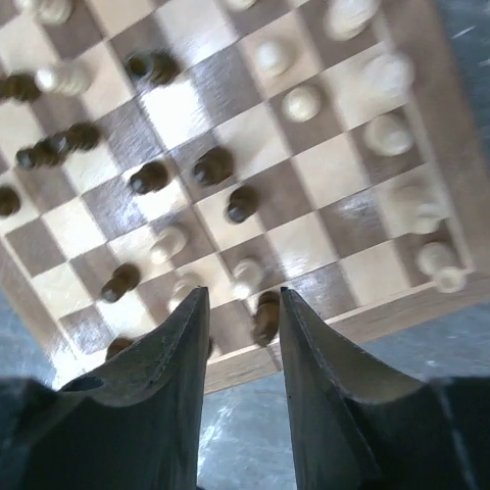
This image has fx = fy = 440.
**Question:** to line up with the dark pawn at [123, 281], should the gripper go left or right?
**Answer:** Left.

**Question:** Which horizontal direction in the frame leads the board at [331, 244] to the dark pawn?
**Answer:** Left.

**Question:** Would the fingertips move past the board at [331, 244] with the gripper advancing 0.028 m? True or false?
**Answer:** False.

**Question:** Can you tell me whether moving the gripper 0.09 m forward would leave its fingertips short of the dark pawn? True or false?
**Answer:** False.

